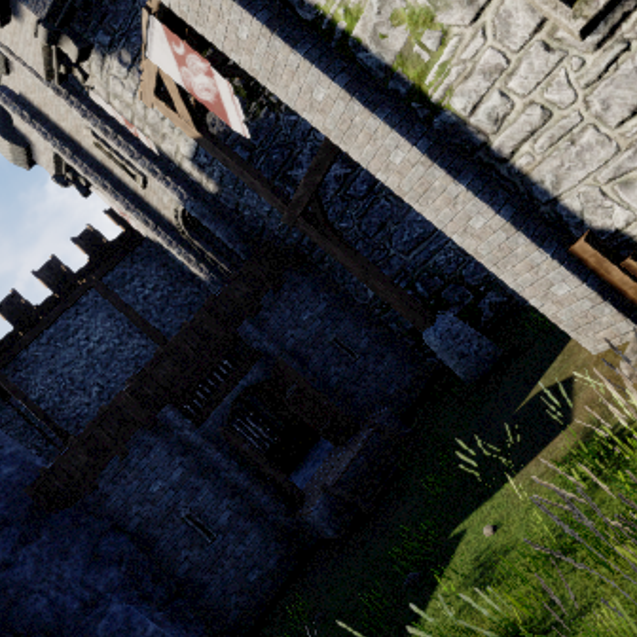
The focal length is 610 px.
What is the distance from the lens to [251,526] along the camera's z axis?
46.1ft

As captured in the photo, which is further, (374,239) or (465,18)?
(374,239)

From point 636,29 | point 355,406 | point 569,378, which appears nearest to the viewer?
point 636,29

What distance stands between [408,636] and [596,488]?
9.61 feet

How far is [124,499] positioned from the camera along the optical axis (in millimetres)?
13238

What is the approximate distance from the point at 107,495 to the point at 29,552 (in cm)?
205

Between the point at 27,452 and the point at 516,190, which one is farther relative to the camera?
the point at 27,452

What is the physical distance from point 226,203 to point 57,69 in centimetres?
633

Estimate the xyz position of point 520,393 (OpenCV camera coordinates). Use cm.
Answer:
(332, 130, 1106)

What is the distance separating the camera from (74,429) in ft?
65.1

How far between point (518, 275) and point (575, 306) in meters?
0.87

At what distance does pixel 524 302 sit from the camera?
49.1ft

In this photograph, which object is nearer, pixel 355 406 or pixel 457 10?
pixel 457 10

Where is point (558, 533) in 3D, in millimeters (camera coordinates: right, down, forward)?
(2534, 2363, 7086)

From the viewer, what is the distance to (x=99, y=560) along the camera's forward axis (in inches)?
473

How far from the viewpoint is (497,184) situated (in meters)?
9.24

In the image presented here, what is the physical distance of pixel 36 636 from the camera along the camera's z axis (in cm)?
1060

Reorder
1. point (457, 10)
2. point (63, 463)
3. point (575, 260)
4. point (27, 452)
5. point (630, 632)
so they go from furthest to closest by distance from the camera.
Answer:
point (27, 452)
point (63, 463)
point (575, 260)
point (457, 10)
point (630, 632)

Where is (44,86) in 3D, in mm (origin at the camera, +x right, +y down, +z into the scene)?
(-8437, -7114, 17649)

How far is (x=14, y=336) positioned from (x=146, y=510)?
11468 mm

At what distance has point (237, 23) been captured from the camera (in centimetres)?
920

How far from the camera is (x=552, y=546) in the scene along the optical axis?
21.4 feet

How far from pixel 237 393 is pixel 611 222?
904cm
